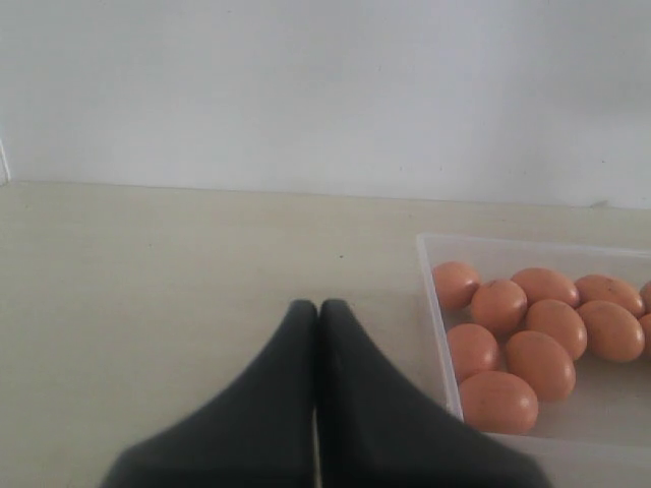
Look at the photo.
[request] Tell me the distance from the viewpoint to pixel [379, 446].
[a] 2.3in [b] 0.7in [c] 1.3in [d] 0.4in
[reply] [a]
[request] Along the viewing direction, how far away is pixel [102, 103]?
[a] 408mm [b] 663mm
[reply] [b]
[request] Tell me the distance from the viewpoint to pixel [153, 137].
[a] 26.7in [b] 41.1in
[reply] [a]
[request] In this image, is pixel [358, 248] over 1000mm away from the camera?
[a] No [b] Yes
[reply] [a]
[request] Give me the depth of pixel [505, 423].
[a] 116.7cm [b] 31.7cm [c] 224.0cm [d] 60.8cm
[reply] [b]
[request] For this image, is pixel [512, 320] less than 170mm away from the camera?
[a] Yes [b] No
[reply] [b]
